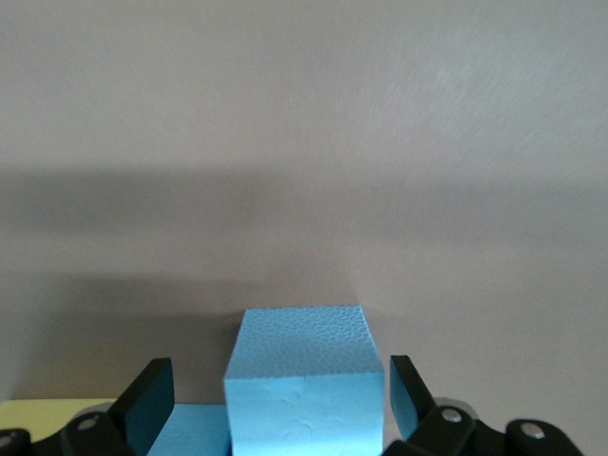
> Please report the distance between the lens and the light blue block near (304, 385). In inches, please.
5.1 inches
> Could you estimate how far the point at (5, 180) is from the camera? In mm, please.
174 millimeters
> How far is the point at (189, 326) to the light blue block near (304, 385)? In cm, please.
8.8 centimeters
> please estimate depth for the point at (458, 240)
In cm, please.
18.4 centimeters
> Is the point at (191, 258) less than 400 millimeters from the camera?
Yes
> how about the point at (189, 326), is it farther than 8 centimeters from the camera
Yes
